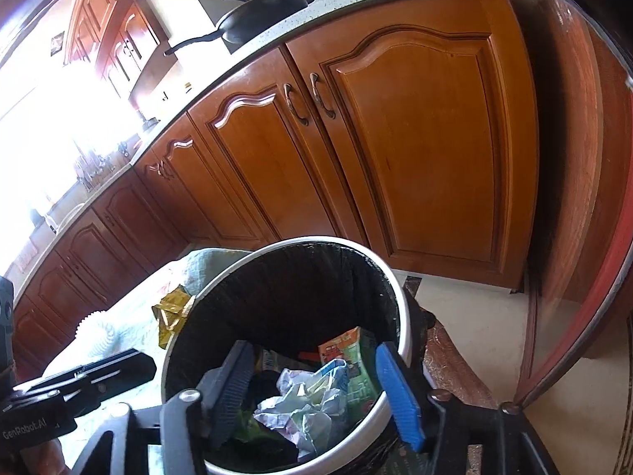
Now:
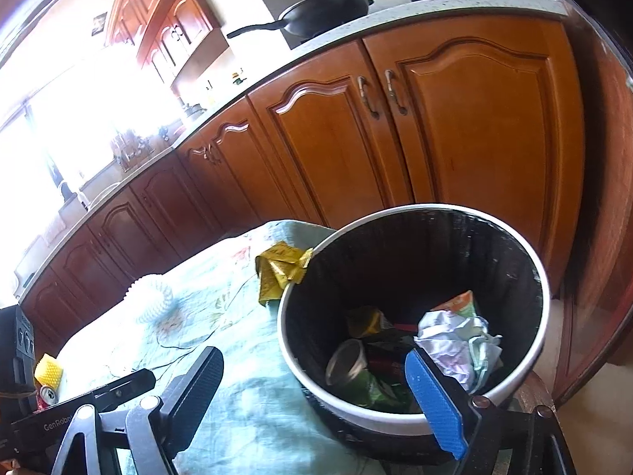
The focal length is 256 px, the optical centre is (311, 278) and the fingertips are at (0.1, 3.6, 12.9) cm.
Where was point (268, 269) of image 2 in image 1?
[161, 317]
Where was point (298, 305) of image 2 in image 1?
[186, 351]
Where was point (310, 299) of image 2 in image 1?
[198, 343]
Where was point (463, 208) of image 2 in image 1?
[342, 240]
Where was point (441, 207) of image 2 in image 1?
[321, 240]
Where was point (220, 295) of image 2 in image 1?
[145, 332]
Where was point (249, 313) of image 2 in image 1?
[156, 354]
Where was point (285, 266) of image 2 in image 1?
[170, 316]
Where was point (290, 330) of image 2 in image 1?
[171, 377]
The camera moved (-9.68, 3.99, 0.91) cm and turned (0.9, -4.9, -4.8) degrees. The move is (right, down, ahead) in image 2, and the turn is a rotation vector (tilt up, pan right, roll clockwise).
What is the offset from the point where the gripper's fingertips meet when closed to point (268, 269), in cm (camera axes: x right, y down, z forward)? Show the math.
Same point in image 1: (161, 317)
Lens distortion: too large to triangulate
Depth by eye ≈ 23.6 cm
Right of the camera = (x - centre x) * depth / focal length = (268 - 311) * 23.6 / 256 = -4.0 cm
Down from the camera = (y - centre y) * depth / focal length = (269 - 278) * 23.6 / 256 = -0.8 cm
Offset = (right, down, depth) - fingertips = (-4.0, -0.8, 23.6) - (0.1, 3.6, 12.9) = (-4.1, -4.4, 10.7) cm
Between the fingers? no
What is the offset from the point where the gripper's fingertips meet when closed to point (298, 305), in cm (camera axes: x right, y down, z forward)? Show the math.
Same point in image 1: (186, 351)
Lens distortion: too large to triangulate
Depth by eye ≈ 21.1 cm
Right of the camera = (x - centre x) * depth / focal length = (298 - 311) * 21.1 / 256 = -1.1 cm
Down from the camera = (y - centre y) * depth / focal length = (305 - 278) * 21.1 / 256 = 2.2 cm
Offset = (right, down, depth) - fingertips = (-1.1, 2.2, 21.1) - (0.1, 3.6, 12.9) = (-1.2, -1.4, 8.2) cm
Between the fingers? no
